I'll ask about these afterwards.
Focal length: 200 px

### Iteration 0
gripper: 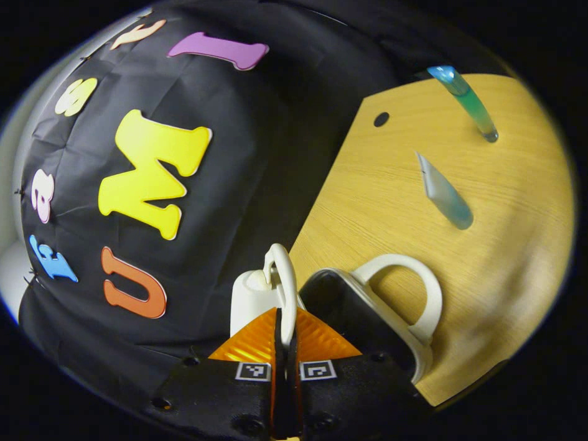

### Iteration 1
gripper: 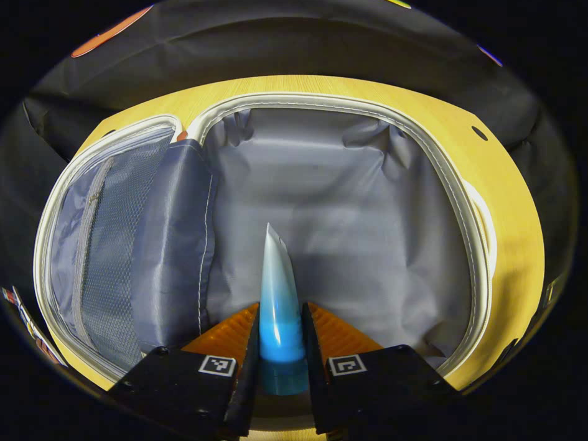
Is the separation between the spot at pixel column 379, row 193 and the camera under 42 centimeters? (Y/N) Y
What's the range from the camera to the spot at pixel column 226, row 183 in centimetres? about 17.0 centimeters
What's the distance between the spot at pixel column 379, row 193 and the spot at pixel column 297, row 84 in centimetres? about 28.5 centimeters
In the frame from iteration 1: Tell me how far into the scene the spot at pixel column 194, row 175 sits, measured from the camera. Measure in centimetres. about 12.1 centimeters
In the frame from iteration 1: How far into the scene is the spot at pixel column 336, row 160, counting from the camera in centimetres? about 18.8 centimeters
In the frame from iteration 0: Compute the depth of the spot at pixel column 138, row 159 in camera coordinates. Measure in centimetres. about 38.4 centimeters
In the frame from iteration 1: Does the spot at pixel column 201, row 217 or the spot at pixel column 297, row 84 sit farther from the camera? the spot at pixel column 297, row 84
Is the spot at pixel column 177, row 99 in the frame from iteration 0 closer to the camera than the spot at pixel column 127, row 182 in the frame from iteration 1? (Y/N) N
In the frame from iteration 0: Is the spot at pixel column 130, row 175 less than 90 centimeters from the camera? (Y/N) Y
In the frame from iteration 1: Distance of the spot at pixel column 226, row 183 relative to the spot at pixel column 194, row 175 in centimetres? about 4.9 centimeters
